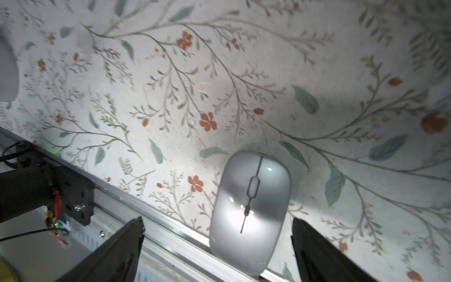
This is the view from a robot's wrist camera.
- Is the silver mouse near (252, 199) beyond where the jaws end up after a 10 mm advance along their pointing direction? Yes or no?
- yes
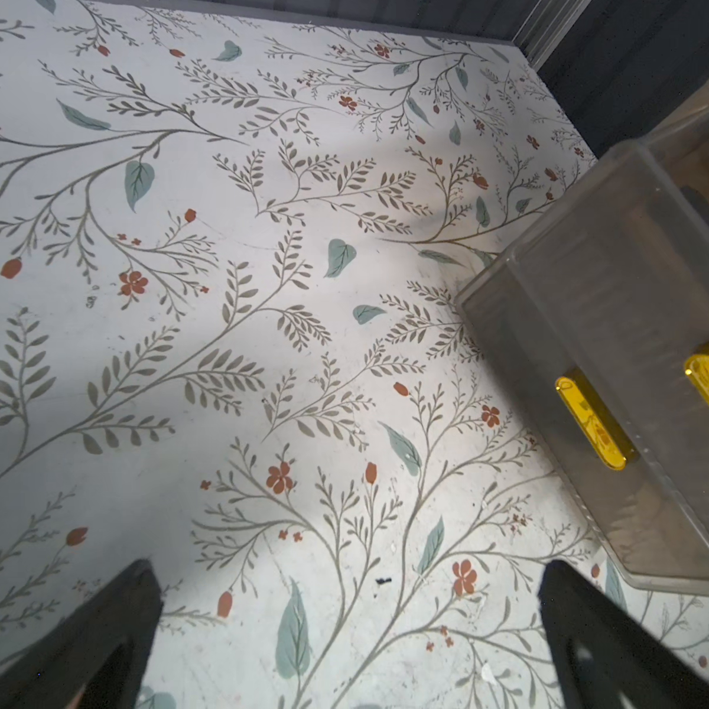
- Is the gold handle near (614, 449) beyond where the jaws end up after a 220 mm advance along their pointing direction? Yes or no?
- no
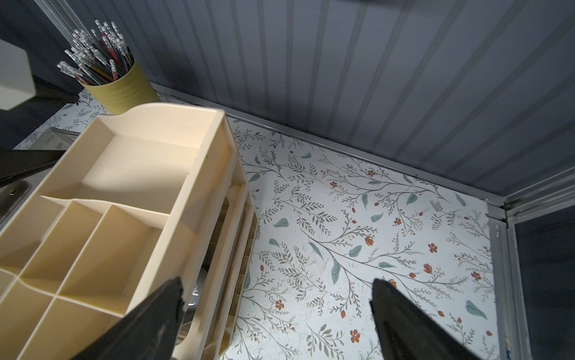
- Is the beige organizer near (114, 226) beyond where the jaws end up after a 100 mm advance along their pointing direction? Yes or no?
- no
